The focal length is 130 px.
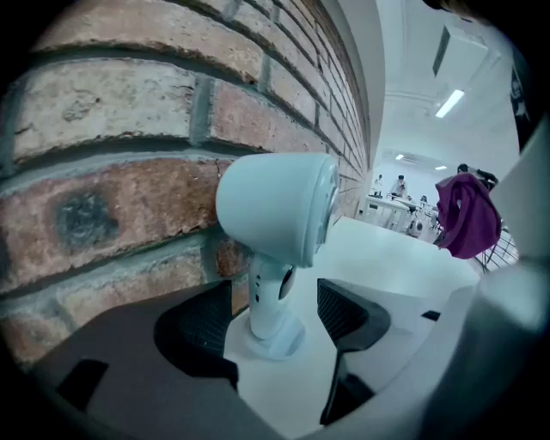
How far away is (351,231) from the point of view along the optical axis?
16.55 inches

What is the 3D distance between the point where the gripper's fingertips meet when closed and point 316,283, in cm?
12.7

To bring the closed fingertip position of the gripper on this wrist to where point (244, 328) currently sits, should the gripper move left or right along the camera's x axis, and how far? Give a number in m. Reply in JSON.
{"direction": "left", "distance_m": 0.042}

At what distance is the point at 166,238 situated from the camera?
0.067 m

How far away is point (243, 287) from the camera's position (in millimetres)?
139

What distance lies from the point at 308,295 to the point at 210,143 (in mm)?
220

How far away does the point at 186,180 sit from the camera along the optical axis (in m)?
0.070

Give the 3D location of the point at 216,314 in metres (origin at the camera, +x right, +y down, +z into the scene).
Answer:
(-0.034, 0.058, 0.064)

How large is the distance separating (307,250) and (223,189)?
5.5 centimetres

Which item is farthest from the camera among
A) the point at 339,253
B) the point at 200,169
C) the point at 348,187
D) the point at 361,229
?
the point at 348,187

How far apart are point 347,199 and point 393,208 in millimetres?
1331

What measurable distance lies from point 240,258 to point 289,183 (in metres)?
0.091

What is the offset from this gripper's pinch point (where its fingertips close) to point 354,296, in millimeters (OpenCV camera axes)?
(33, -13, -55)

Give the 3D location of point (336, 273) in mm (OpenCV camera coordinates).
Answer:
(121, 105, 226)

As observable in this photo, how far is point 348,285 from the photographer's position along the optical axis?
6.8 cm

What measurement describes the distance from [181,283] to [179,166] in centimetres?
8.2

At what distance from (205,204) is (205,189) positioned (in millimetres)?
11

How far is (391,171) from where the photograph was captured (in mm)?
3163

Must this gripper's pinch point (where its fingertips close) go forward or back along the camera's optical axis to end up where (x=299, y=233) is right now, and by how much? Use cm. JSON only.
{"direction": "back", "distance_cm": 4.9}

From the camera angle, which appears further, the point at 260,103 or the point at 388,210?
the point at 388,210

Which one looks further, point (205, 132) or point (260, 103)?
point (260, 103)

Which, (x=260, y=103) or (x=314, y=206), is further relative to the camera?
(x=260, y=103)

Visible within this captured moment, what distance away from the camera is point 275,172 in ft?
0.232

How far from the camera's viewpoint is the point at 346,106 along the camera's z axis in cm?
31.0

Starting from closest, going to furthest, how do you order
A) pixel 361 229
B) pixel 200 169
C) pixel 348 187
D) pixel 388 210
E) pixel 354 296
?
pixel 354 296
pixel 200 169
pixel 361 229
pixel 348 187
pixel 388 210

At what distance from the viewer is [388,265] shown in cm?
24.8

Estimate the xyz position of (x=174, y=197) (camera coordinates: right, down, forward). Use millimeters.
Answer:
(-59, -13, 66)
